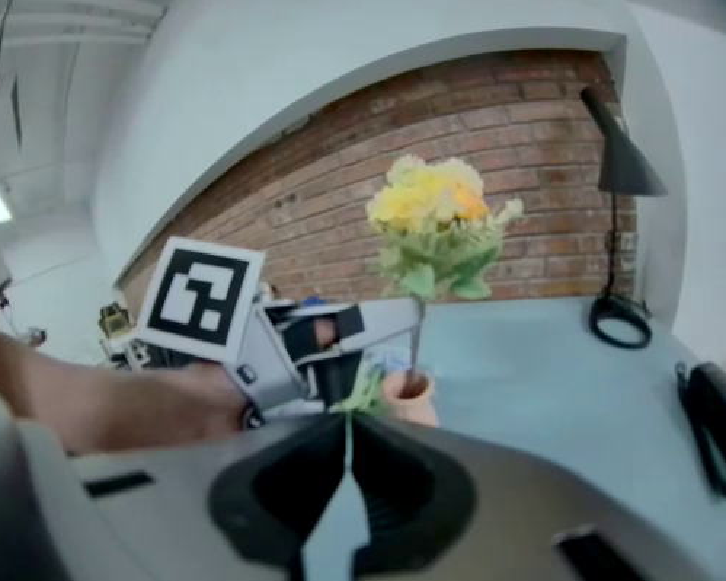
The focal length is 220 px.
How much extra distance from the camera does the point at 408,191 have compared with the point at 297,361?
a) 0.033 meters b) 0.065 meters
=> b
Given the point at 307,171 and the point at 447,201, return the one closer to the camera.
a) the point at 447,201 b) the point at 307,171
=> a
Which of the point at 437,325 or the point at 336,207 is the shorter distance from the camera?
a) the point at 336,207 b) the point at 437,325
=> b
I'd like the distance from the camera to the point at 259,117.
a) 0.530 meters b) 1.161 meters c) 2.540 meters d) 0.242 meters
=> a
